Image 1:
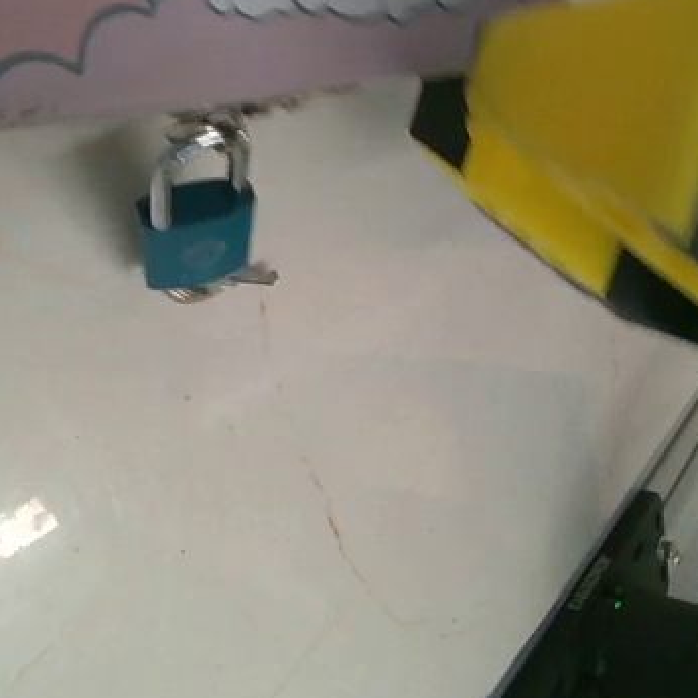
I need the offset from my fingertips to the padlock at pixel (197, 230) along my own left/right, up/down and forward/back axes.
0.022 m to the left, 0.007 m up, 0.087 m forward
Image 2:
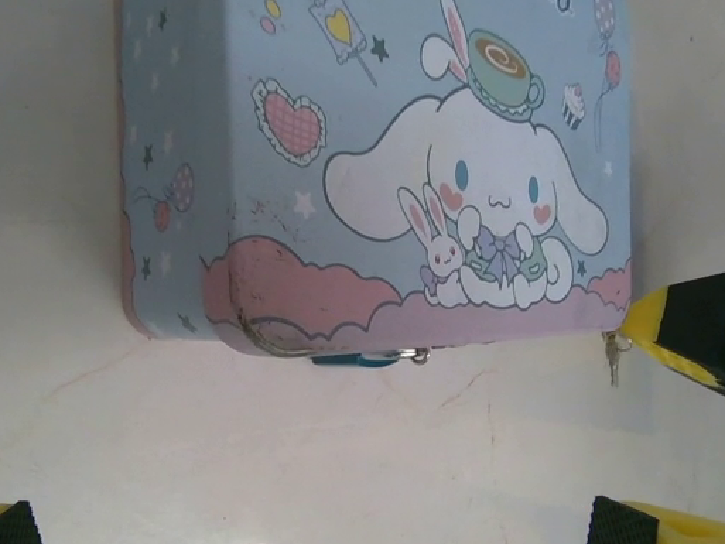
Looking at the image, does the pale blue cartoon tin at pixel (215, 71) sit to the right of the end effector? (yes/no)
no
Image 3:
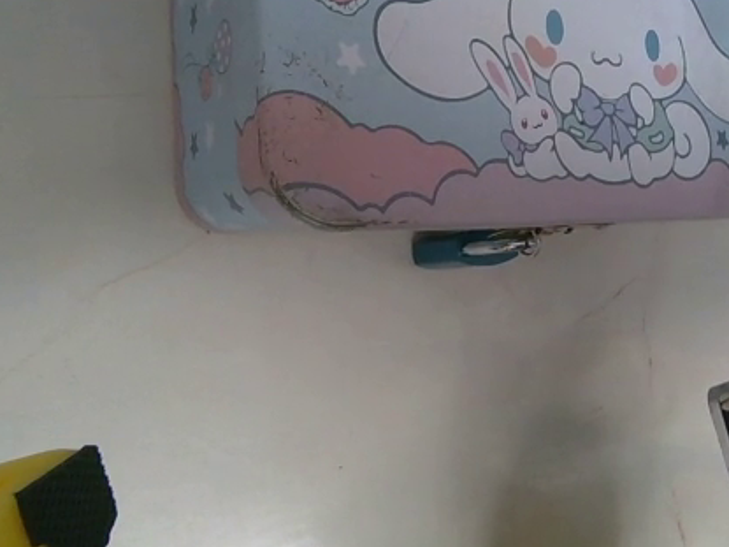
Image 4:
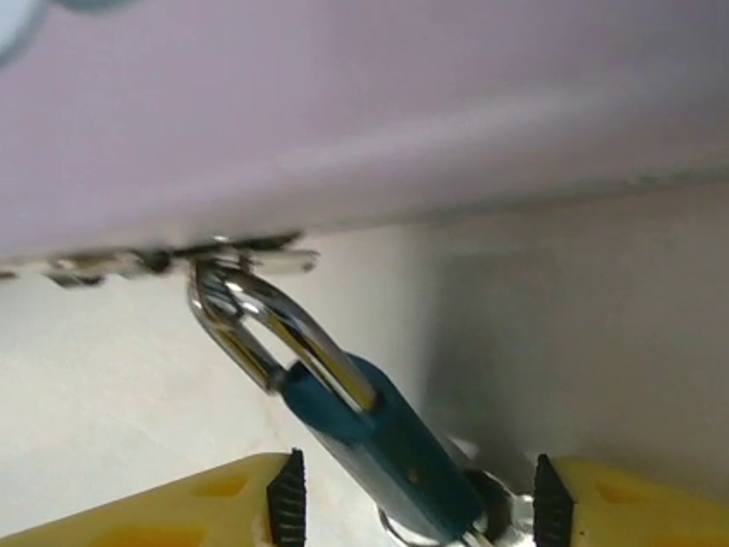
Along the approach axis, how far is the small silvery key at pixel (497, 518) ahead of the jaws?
0.007 m
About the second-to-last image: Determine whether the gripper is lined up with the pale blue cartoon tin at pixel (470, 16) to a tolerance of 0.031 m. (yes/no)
no
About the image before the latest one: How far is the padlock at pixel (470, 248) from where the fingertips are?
0.111 m
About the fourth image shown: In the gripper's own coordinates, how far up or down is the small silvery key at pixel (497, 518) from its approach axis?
0.014 m down
